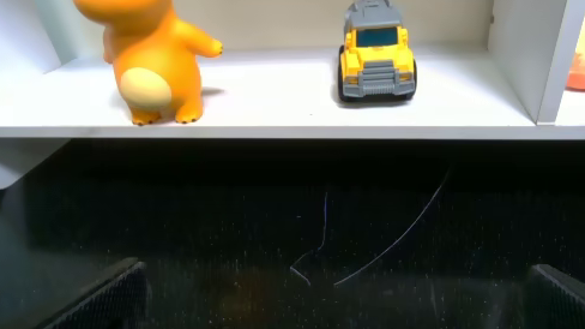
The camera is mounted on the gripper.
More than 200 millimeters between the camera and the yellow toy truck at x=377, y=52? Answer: Yes.
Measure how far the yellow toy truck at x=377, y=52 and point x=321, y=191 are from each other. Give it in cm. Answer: Approximately 15.0 centimeters.
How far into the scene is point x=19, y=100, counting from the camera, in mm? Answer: Approximately 427 millimeters.
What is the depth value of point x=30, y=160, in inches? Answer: Approximately 19.4 inches.
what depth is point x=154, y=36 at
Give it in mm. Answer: Approximately 296 millimeters.
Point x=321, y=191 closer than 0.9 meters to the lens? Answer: Yes.
